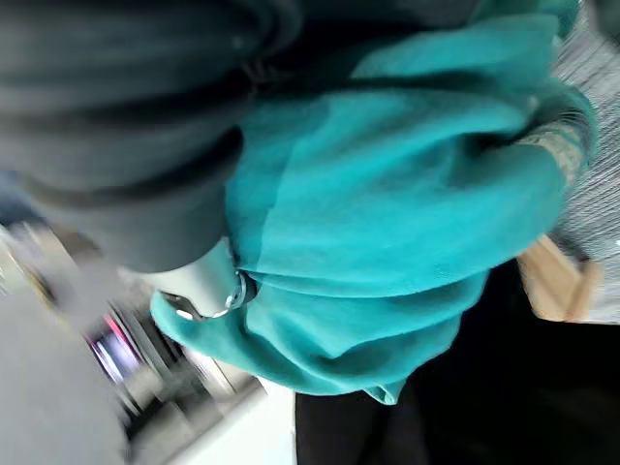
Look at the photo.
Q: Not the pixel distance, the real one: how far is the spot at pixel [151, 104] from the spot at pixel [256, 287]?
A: Estimated: 7.3 cm.
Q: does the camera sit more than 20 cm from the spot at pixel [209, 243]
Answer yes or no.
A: no
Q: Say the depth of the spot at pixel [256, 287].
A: Its depth is about 11.2 cm.
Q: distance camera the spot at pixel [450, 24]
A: That's 7.9 cm.
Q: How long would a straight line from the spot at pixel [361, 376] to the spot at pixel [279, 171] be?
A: Approximately 8.1 cm.
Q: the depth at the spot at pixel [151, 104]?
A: Approximately 5.2 cm.
